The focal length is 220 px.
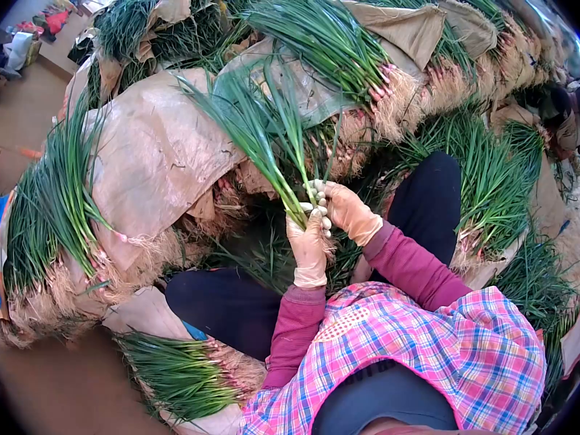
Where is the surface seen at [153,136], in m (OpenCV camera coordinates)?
(-0.370, -0.219, 0.492)

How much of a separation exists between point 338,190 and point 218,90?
0.42 m

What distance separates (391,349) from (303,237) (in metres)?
0.24

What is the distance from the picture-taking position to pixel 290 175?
574 millimetres

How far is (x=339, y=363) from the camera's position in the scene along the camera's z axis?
0.24 meters

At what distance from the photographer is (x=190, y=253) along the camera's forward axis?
0.59 meters

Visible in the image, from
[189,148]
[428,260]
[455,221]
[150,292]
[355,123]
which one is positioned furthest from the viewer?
[150,292]

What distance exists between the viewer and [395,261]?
374 millimetres

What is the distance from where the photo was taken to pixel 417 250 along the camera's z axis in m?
0.37

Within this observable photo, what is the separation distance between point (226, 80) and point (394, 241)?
1.913ft

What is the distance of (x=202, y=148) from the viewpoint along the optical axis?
18.84 inches

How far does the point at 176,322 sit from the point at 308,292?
52.6cm

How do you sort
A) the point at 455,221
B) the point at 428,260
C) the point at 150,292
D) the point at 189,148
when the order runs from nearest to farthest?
the point at 428,260, the point at 455,221, the point at 189,148, the point at 150,292

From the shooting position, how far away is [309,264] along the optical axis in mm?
381

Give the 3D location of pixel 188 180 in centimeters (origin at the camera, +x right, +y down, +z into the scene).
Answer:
(-24.1, -8.7, 48.8)

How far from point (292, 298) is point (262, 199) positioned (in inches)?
11.63

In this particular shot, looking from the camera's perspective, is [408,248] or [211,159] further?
[211,159]

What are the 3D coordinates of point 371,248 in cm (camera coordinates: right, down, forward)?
(15.3, 5.8, 39.5)

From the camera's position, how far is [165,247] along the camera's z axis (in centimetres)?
49.6

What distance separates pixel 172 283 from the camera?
0.36 metres

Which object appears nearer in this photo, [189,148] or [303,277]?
[303,277]

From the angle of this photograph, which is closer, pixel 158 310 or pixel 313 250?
pixel 313 250

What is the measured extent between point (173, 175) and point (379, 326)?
540 mm
